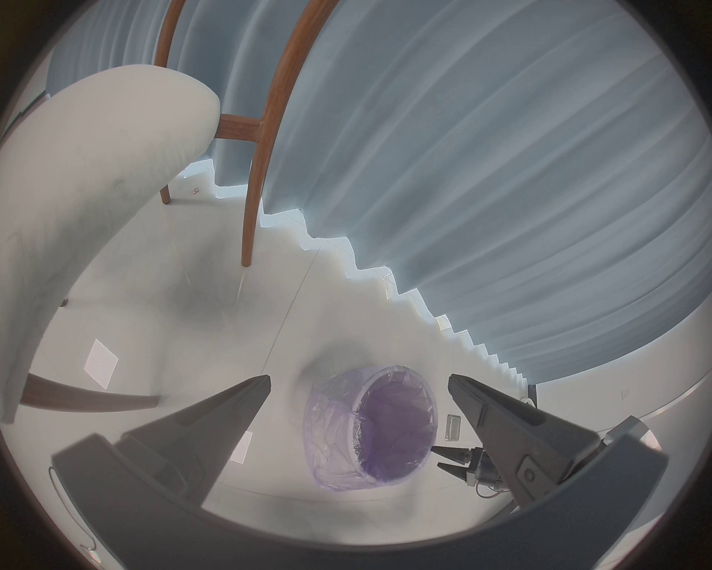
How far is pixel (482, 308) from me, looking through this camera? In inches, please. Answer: 28.0 inches
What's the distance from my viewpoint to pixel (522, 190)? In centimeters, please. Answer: 37.5 centimeters
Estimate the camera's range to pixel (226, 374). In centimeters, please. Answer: 36.8 centimeters
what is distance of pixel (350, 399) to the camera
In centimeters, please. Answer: 29.3 centimeters
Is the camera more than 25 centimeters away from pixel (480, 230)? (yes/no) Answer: yes
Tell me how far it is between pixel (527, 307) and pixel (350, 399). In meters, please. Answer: 0.745 meters
